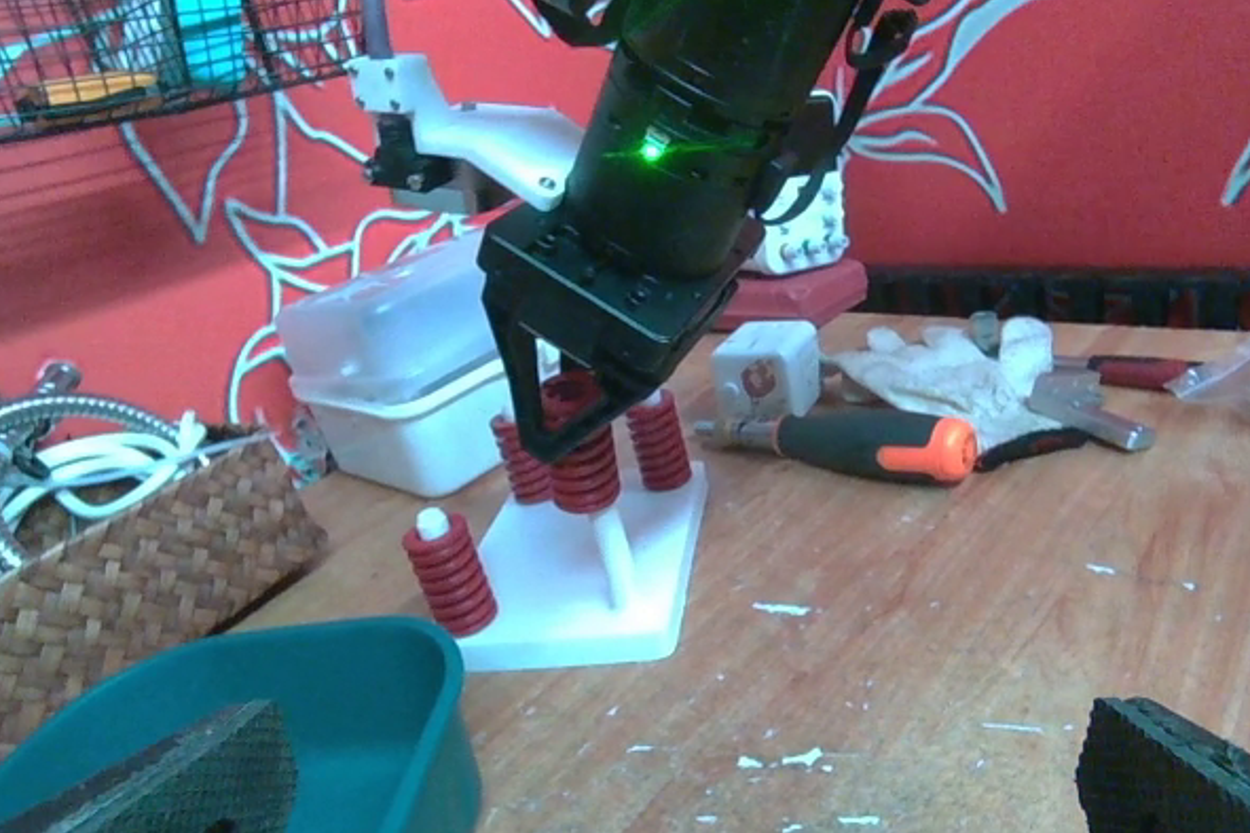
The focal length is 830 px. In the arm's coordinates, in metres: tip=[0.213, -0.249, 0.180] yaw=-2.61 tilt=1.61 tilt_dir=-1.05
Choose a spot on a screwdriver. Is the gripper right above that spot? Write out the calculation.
Screwdriver: at (887, 445)
Spot straight below the gripper: below the image
Error right in the image ≈ 0.084 m
Error up in the image ≈ 0.338 m
Image right, in the arm's axes = (cos(yaw), sin(yaw)) = (cos(-2.61), sin(-2.61)) = (-0.862, -0.507)
Image up, in the arm's axes = (-sin(yaw), cos(yaw)) = (0.507, -0.862)
Move = error right × image right + error up × image up = 0.084 × (-0.862, -0.507) + 0.338 × (0.507, -0.862) = (0.099, -0.334) m
Goal = tip + move = (0.213, -0.249) + (0.099, -0.334) = (0.312, -0.583) m
Distance to move = √(0.099² + (-0.334)²) = 0.348 m
Lined up (within 0.02 m)? 0.348 ≥ 0.02, so no
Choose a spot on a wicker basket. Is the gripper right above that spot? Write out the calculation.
Wicker basket: at (125, 588)
Spot straight below the gripper: below the image
Error right in the image ≈ -0.303 m
Error up in the image ≈ 0.266 m
Image right, in the arm's axes = (cos(yaw), sin(yaw)) = (cos(-2.61), sin(-2.61)) = (-0.862, -0.507)
Image up, in the arm's axes = (-sin(yaw), cos(yaw)) = (0.507, -0.862)
Move = error right × image right + error up × image up = -0.303 × (-0.862, -0.507) + 0.266 × (0.507, -0.862) = (0.396, -0.076) m
Goal = tip + move = (0.213, -0.249) + (0.396, -0.076) = (0.609, -0.325) m
Distance to move = √(0.396² + (-0.076)²) = 0.403 m
Lined up (within 0.02 m)? 0.403 ≥ 0.02, so no
